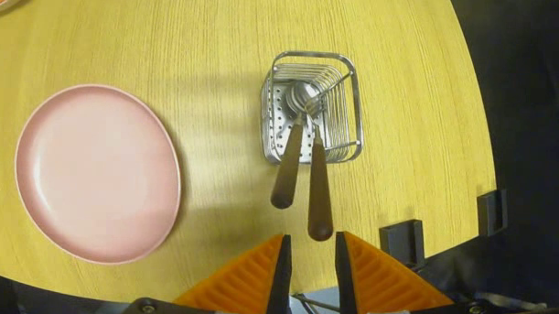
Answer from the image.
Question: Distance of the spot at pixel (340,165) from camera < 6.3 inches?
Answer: No

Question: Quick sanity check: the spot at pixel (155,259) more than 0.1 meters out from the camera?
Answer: Yes

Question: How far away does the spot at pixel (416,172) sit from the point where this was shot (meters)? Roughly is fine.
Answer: 0.36 meters

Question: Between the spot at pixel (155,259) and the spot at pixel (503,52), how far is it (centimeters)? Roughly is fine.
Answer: 84 centimeters

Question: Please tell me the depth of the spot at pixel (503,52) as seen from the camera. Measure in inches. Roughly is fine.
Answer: 21 inches

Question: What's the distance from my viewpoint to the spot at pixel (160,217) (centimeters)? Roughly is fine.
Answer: 28 centimeters

